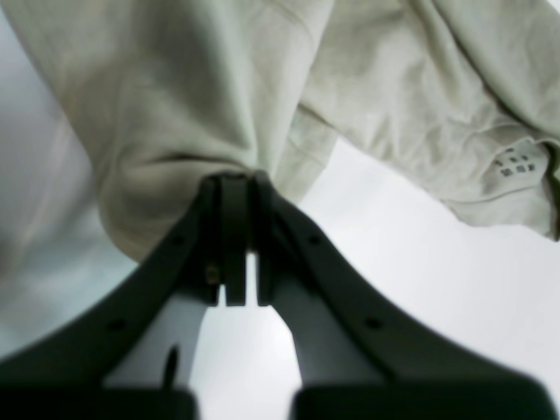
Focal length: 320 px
Pixel (437, 94) appears at a camera distance of 7.7 inches.
Of pixel (303, 138) and the printed collar label at (513, 161), the more distant from the viewpoint is the printed collar label at (513, 161).
In this image, the depth of the t-shirt at (199, 87) is roughly 5.0 inches.
Between pixel (389, 68) and pixel (42, 229), the lens is nearest to pixel (42, 229).
